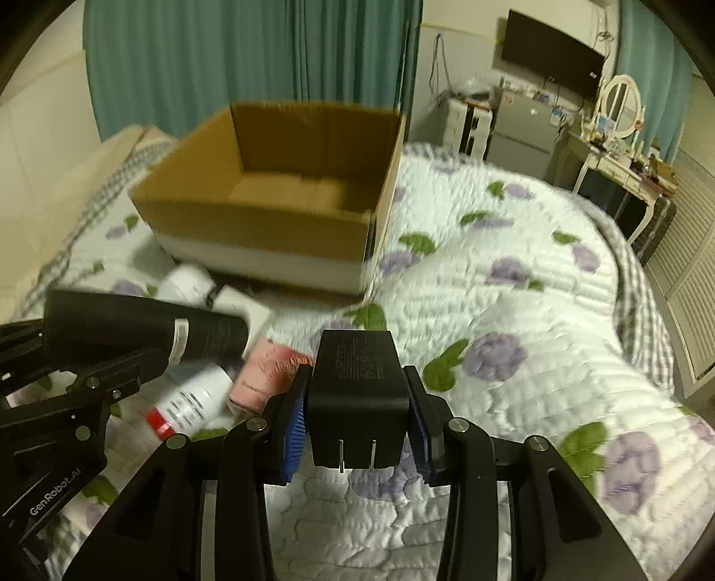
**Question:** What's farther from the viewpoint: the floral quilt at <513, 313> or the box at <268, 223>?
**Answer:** The floral quilt.

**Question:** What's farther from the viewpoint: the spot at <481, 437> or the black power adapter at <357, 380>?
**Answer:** The black power adapter at <357, 380>.

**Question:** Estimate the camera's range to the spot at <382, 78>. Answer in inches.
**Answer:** 59.9 in.

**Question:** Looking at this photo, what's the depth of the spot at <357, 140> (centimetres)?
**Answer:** 28.0 cm.

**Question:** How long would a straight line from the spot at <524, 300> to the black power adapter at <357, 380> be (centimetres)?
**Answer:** 17.2 cm.

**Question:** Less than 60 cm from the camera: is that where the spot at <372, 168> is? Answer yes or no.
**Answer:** Yes.

